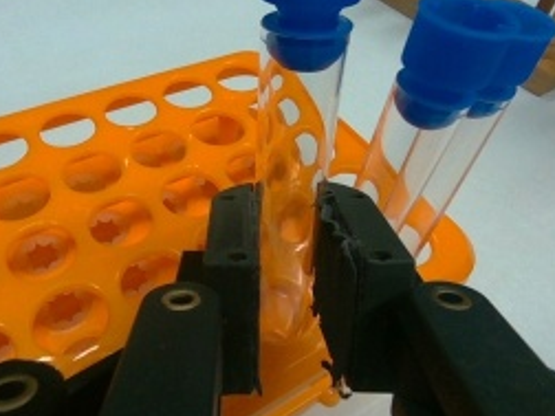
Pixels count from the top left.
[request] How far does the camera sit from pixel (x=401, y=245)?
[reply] 80 mm.
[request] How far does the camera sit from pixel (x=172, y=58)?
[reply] 273 mm.
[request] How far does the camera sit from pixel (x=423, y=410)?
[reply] 70 mm.
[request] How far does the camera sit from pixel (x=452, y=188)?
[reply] 111 mm.
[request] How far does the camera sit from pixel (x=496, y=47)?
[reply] 77 mm.
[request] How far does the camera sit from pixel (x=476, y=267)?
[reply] 202 mm.
